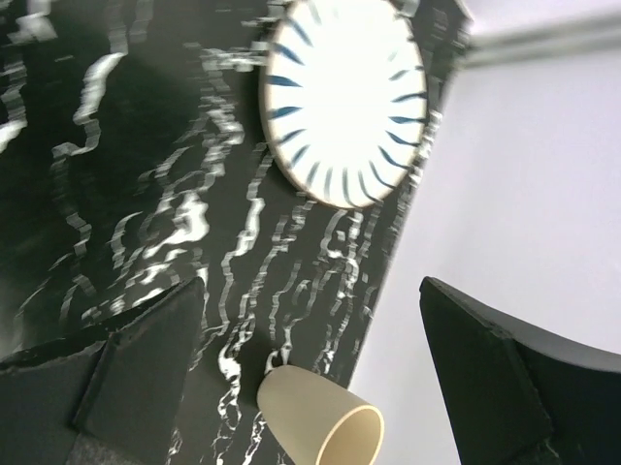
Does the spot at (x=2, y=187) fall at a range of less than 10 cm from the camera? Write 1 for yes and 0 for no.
0
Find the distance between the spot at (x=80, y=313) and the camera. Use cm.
It's 25.6 cm away.
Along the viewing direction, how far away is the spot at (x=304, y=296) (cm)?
Roughly 38.7 cm.
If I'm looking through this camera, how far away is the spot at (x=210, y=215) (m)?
I'd estimate 0.304 m.
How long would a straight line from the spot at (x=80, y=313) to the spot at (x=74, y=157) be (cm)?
They're about 10.4 cm apart.
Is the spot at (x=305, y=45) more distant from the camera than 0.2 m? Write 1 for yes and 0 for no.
1
